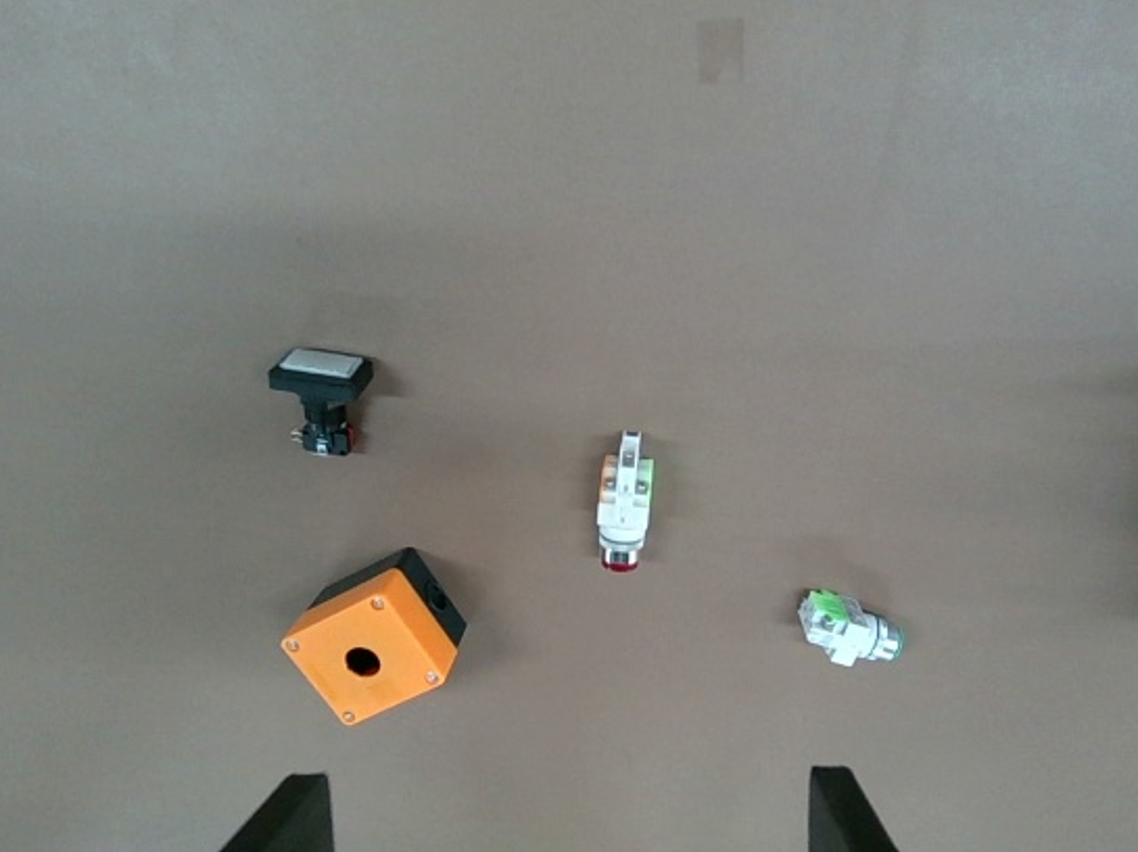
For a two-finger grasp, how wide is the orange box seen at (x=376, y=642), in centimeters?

approximately 9.7 centimeters

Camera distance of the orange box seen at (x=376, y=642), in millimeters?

approximately 483 millimeters

